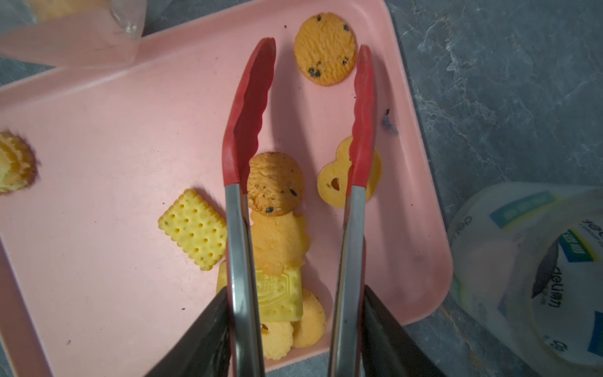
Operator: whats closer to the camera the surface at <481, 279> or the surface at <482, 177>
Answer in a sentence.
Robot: The surface at <481, 279> is nearer.
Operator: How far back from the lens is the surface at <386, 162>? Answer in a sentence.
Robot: It's about 15.0 centimetres away.
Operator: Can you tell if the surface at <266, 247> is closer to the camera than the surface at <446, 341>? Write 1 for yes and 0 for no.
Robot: 1
